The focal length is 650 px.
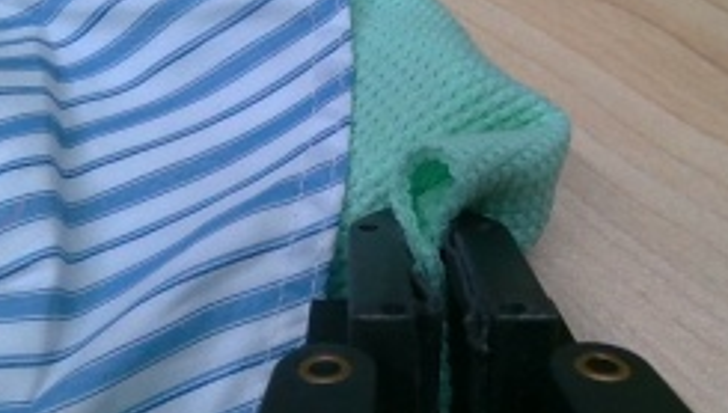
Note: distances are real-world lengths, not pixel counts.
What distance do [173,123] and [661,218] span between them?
9.0 centimetres

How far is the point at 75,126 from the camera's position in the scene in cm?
11.1

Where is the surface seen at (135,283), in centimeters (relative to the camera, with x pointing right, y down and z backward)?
(-3.3, 1.1, -9.4)

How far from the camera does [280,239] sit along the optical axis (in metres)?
0.10

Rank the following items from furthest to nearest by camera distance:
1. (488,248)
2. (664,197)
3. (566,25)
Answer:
(566,25)
(664,197)
(488,248)

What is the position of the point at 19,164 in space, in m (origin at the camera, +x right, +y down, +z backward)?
(-0.052, -0.006, -0.098)

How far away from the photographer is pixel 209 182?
0.342 feet

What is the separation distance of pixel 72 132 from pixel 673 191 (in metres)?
0.11

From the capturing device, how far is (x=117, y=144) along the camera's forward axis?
110 millimetres

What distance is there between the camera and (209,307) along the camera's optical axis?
9.3 cm

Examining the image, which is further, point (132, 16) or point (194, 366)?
point (132, 16)

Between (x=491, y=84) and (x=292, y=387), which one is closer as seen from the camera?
(x=292, y=387)

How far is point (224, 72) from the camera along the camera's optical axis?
11.8 cm

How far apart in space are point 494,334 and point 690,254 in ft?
0.21

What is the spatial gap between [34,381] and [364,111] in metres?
0.07

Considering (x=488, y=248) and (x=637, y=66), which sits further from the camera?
(x=637, y=66)

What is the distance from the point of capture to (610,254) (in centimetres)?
11.7

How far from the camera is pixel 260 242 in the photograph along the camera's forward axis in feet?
0.32

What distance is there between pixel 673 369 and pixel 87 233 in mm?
97

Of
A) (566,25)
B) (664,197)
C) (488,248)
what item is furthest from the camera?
(566,25)

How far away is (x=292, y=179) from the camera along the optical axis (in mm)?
104

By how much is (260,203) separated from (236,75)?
0.03 meters

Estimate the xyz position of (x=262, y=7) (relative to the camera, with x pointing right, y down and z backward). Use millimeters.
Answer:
(-20, -39, -126)
